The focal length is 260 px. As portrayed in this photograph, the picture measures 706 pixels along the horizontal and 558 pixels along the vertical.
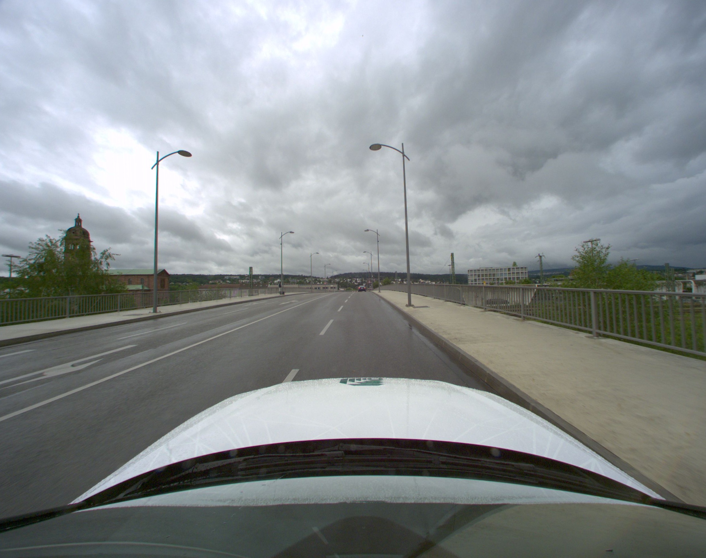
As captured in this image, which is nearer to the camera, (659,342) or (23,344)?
(23,344)

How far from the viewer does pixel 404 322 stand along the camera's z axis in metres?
8.00

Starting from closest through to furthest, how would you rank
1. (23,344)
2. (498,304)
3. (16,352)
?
(16,352)
(23,344)
(498,304)

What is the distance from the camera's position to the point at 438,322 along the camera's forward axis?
6.85 metres

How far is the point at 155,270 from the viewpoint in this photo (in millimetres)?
14004

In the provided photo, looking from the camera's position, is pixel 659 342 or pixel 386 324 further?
pixel 659 342

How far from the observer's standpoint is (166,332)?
6.95m

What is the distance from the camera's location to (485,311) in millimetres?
8669

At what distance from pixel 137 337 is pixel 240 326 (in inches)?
91.3

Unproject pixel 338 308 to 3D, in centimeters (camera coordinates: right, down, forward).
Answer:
(-96, 156, 1324)

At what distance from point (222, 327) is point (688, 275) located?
9741 millimetres

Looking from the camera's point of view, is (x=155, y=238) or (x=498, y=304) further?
(x=155, y=238)

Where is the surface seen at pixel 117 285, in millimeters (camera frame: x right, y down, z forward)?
(-20972, 665, 23075)

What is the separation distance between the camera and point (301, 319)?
9132mm

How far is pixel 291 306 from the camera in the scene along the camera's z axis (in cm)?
1568

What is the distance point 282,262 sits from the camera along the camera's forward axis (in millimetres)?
36490

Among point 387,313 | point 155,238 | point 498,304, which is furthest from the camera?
point 155,238

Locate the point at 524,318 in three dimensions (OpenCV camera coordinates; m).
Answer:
(4.25, 1.04, 6.76)

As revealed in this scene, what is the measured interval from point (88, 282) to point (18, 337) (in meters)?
16.0

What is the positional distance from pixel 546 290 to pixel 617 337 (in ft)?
24.5

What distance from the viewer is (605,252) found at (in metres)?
12.0

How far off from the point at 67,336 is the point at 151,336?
2.72 metres

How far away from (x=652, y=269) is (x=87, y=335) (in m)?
19.2
